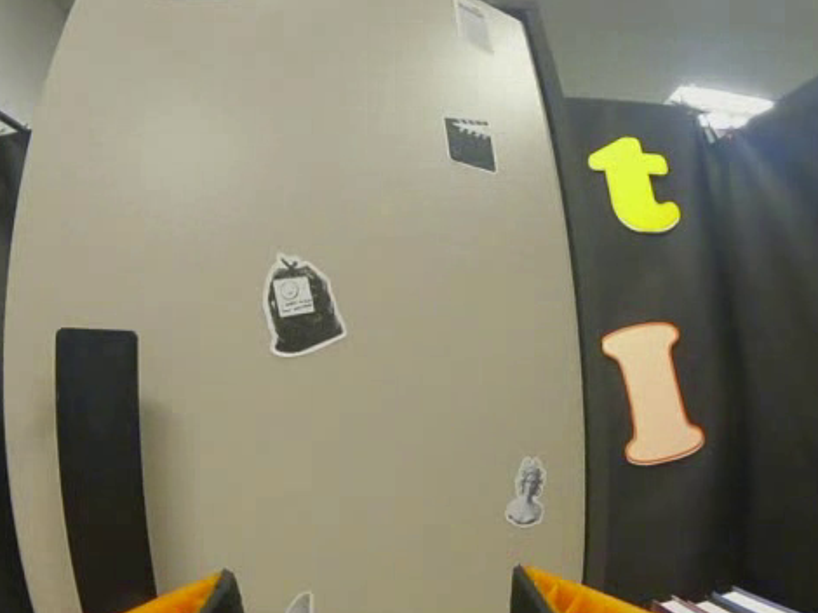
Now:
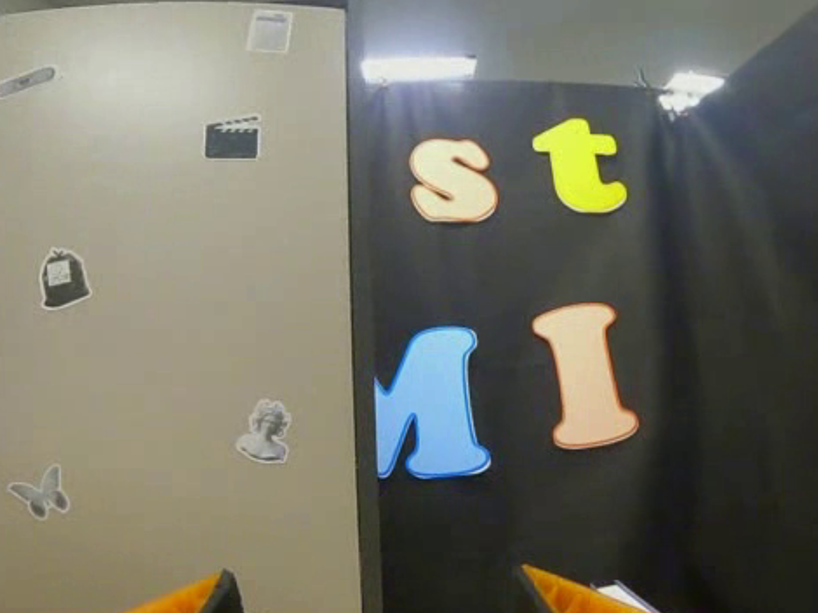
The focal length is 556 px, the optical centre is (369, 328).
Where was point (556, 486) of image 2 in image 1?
[628, 500]
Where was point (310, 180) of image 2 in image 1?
[536, 191]
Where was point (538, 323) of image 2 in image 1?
[607, 341]
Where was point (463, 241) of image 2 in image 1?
hidden
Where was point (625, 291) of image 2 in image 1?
[684, 311]
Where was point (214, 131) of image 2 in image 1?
[454, 131]
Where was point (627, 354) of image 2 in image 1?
[690, 372]
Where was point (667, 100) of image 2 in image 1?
[706, 119]
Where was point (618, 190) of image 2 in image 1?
[672, 210]
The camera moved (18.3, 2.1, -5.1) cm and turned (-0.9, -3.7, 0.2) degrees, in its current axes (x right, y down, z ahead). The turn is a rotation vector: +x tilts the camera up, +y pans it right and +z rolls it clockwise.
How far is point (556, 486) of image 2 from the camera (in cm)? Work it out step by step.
In image 1: (628, 500)
Lens distortion: too large to triangulate
Depth ≈ 85.9 cm
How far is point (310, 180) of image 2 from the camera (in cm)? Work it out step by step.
In image 1: (536, 191)
Lens distortion: too large to triangulate
Depth ≈ 39.1 cm
